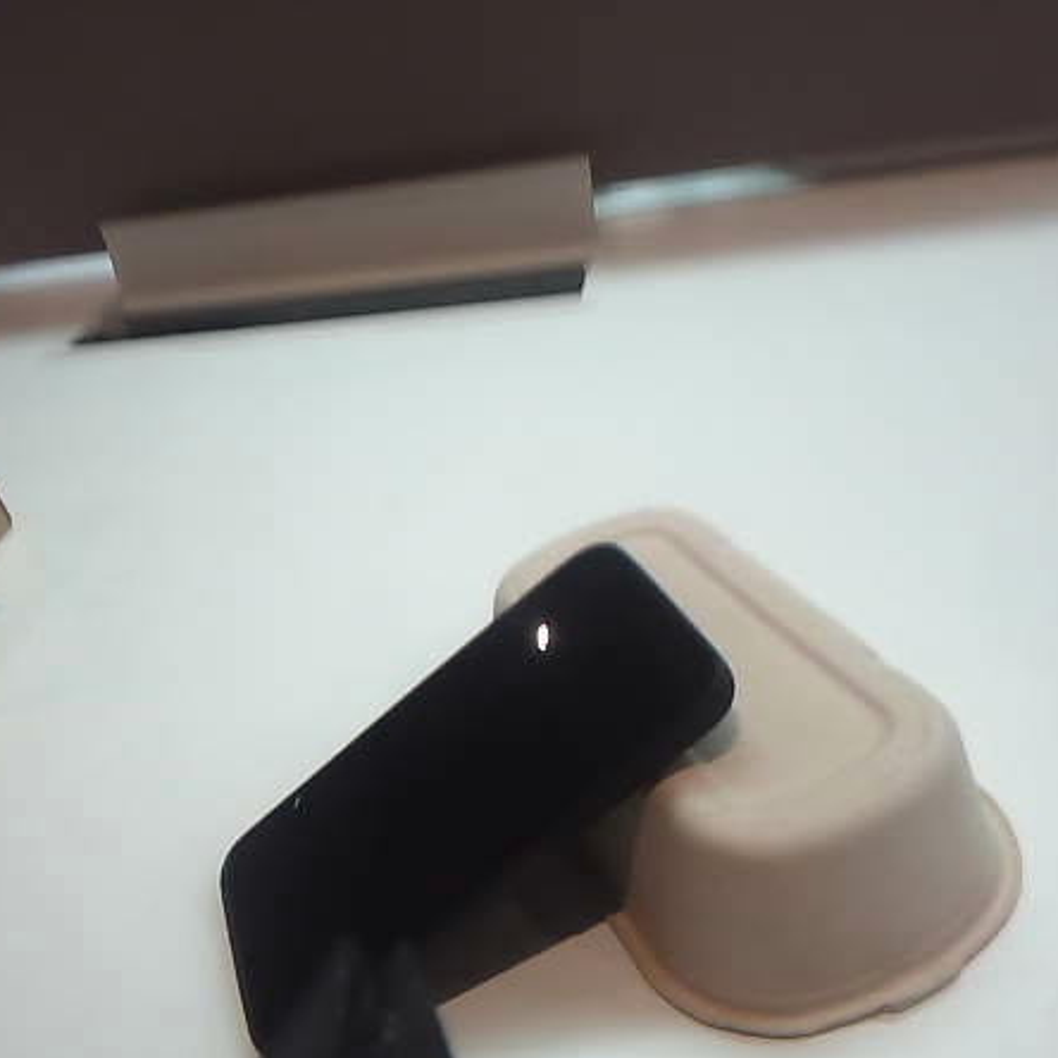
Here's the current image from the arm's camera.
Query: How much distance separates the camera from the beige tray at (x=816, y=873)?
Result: roughly 26.1 centimeters
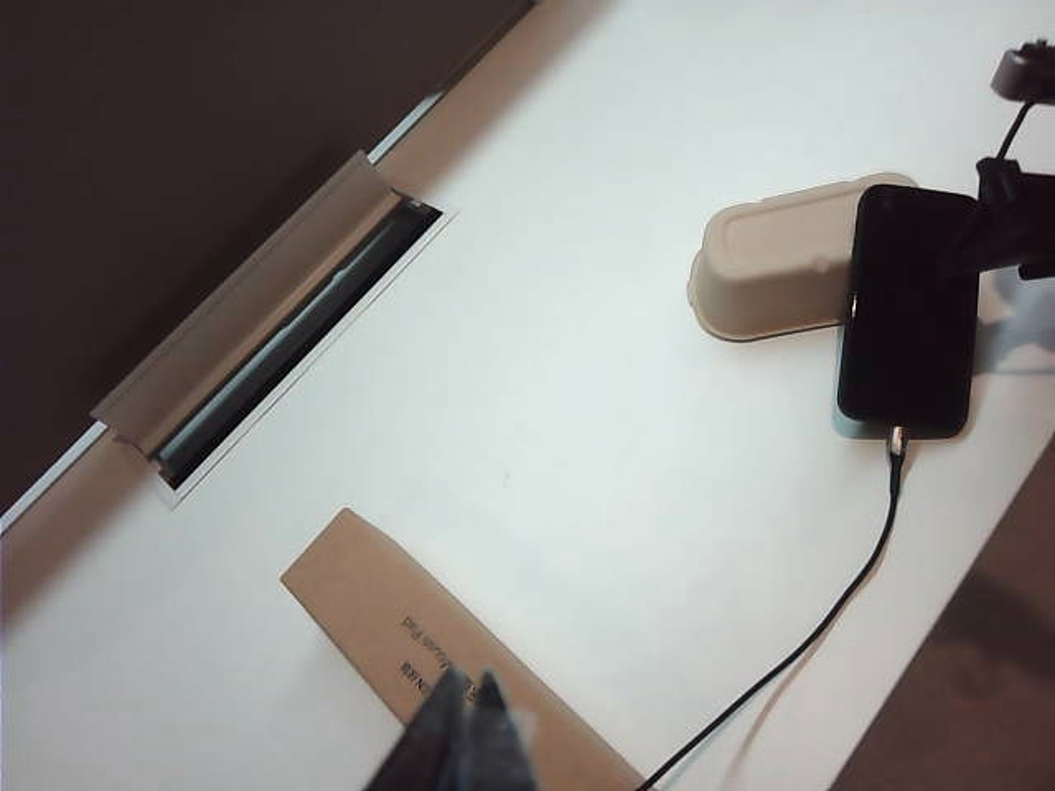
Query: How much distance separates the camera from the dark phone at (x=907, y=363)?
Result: roughly 48.8 centimeters
